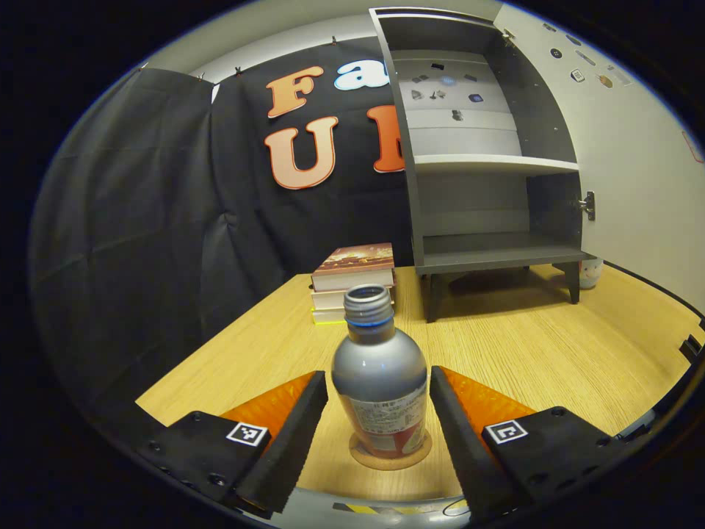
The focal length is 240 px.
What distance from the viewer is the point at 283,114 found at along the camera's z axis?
0.77 metres

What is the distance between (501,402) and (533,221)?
0.65 meters

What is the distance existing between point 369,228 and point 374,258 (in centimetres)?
35.5

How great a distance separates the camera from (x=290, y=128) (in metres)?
0.79

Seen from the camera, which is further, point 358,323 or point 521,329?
point 521,329

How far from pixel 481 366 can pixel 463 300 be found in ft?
0.77

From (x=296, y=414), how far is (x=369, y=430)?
2.77 inches

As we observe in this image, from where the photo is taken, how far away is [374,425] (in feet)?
0.39

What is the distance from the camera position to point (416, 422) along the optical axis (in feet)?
0.41

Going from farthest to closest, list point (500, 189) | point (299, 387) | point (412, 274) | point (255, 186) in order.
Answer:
point (255, 186), point (412, 274), point (500, 189), point (299, 387)

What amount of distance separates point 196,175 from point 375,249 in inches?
32.53

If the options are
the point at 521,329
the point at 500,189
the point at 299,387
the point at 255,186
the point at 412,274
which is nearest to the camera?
the point at 299,387

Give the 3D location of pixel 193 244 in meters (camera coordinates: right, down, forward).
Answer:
(-0.625, -0.089, 0.763)

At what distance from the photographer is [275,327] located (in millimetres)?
512

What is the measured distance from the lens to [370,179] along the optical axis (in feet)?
2.57

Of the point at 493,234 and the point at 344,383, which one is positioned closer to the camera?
the point at 344,383

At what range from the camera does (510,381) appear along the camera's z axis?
0.23 meters

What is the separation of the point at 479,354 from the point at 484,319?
11.5cm

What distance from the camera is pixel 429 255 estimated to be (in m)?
0.44

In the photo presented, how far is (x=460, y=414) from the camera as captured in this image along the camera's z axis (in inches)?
3.11

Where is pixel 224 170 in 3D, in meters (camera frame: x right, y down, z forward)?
(-0.572, -0.459, 0.843)

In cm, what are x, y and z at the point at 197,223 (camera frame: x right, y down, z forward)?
(-62.3, -18.2, 78.0)

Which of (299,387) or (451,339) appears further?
(451,339)
